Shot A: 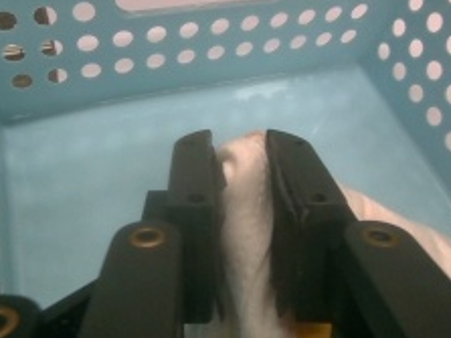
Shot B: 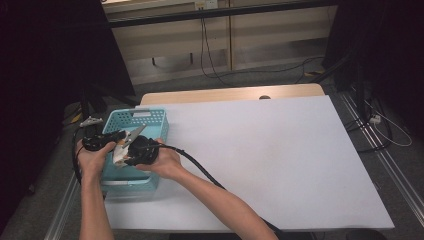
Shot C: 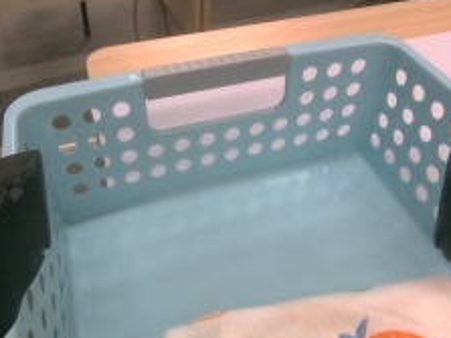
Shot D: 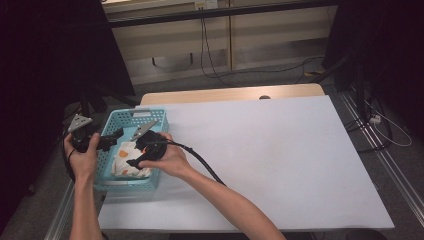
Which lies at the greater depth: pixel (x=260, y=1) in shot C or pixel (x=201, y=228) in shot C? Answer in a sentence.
Pixel (x=260, y=1) in shot C is farther.
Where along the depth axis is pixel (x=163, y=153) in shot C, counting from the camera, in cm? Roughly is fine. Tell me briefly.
About 25cm from the camera.
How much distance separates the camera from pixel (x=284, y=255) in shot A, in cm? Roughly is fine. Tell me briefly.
Approximately 8cm.
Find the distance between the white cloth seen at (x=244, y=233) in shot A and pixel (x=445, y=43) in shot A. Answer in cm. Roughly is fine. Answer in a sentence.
That's roughly 16cm.
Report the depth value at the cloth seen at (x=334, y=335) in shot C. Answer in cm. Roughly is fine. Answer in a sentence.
The cloth seen at (x=334, y=335) in shot C sits about 20cm away.
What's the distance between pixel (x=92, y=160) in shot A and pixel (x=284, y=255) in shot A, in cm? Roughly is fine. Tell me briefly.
Roughly 13cm in a straight line.
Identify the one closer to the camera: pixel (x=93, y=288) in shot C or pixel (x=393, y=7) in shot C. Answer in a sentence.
The closer one is pixel (x=93, y=288) in shot C.
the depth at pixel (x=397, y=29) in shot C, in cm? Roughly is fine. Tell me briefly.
Maybe 46cm.
